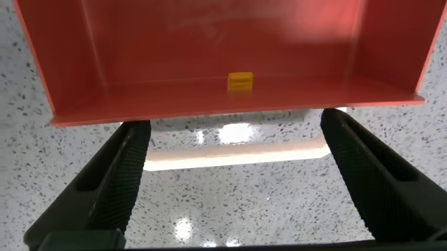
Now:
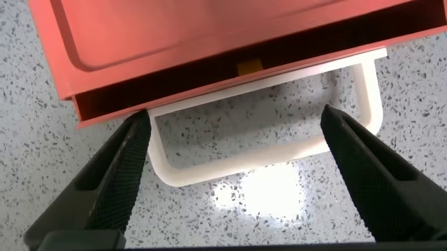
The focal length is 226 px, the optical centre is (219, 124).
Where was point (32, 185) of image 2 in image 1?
out of view
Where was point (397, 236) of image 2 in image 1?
on the gripper
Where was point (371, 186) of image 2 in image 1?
on the gripper
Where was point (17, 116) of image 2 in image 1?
out of view
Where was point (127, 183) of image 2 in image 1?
on the gripper
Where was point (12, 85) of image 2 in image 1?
out of view
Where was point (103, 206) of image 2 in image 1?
on the gripper
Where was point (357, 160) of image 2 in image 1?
on the gripper
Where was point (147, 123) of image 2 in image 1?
on the gripper
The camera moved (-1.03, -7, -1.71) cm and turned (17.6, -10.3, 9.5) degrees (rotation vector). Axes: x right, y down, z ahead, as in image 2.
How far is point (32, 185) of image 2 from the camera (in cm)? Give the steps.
In image 1: out of view, so can't triangulate
Estimated depth ≈ 19.6 cm
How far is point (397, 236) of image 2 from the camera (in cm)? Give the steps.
In image 1: it moves with the camera, so can't triangulate
Estimated depth ≈ 6.9 cm
